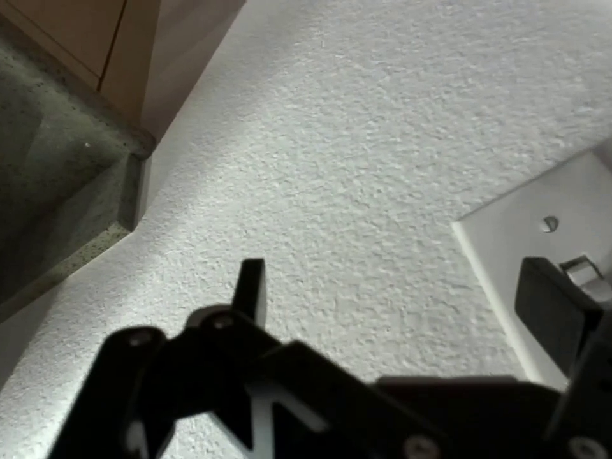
the spot at (482,32) depth: 29.2 centimetres
depth of the spot at (256,285): 13.5 centimetres
the spot at (463,384) z distance from camera: 9.7 centimetres
the spot at (335,62) observed depth: 37.5 centimetres
the spot at (160,238) z distance from camera: 38.7 centimetres
the spot at (327,350) camera distance: 23.1 centimetres
estimated depth of the spot at (144,117): 56.2 centimetres
